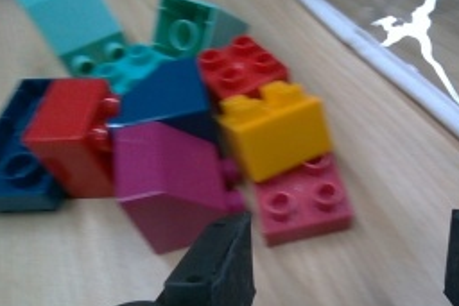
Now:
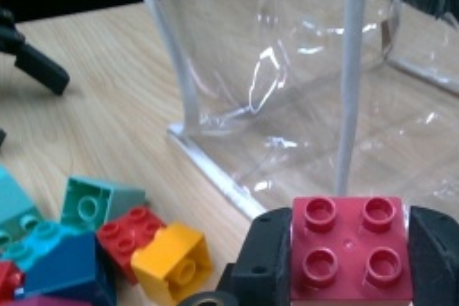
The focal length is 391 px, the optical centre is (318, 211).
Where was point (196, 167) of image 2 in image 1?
[304, 8]
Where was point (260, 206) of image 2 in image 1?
[394, 56]
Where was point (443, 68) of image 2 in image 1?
out of view
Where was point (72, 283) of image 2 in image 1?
[172, 106]
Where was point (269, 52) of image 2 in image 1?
out of view
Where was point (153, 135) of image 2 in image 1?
out of view
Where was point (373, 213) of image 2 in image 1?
moved
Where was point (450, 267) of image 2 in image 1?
on the gripper
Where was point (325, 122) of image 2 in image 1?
out of view
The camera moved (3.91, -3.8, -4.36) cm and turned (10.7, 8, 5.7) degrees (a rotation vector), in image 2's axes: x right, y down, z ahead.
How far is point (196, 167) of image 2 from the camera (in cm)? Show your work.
Same point in image 1: (304, 8)
Lens distortion: small
Without the rotation = (304, 8) rotated by (-10.7, -8, -5.7) degrees = (236, 96)
Disparity in y = 96 − 167 = -71 px
Pixels from centre = 96 − 211 = -115 px
Depth = (focal length × move down − pixels from centre × move ahead) ÷ disparity = (391 × (-3.8) − (-115) × (-4.36)) ÷ (-71) = (-1485.8 − 501.4) ÷ (-71) = -1987.2 ÷ (-71) = 28.0 cm
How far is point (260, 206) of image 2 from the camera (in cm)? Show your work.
Same point in image 1: (394, 56)
Lens distortion: small
Without the rotation = (394, 56) rotated by (-10.7, -8, -5.7) degrees = (325, 133)
Disparity in y = 133 − 206 = -73 px
Pixels from centre = 133 − 211 = -78 px
Depth = (focal length × move down − pixels from centre × move ahead) ÷ disparity = (391 × (-3.8) − (-78) × (-4.36)) ÷ (-73) = (-1485.8 − 340.08) ÷ (-73) = -1825.88 ÷ (-73) = 25.0 cm
